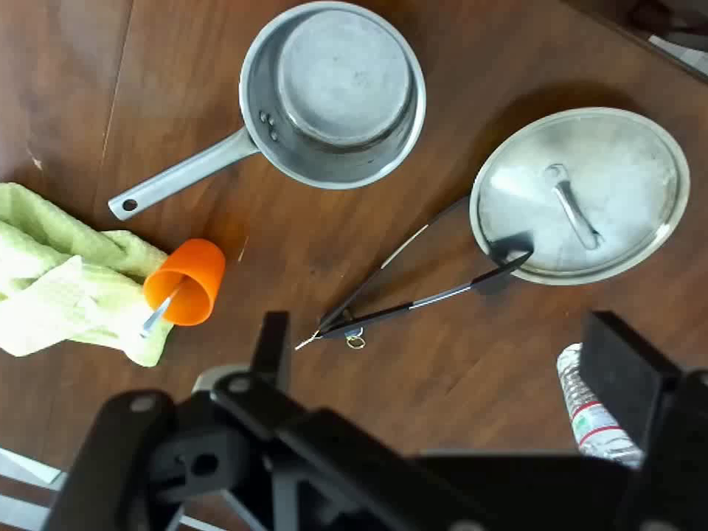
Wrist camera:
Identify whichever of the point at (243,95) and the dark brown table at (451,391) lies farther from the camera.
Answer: dark brown table at (451,391)
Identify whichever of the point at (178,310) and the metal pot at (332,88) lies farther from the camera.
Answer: point at (178,310)
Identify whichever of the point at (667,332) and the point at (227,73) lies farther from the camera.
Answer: point at (667,332)
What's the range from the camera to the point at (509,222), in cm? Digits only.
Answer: 54.7
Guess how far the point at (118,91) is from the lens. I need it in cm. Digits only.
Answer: 54.5
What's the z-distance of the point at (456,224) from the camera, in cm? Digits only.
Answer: 58.8
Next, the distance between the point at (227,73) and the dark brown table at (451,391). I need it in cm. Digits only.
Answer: 48.5
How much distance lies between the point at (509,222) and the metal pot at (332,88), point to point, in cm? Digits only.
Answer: 21.8
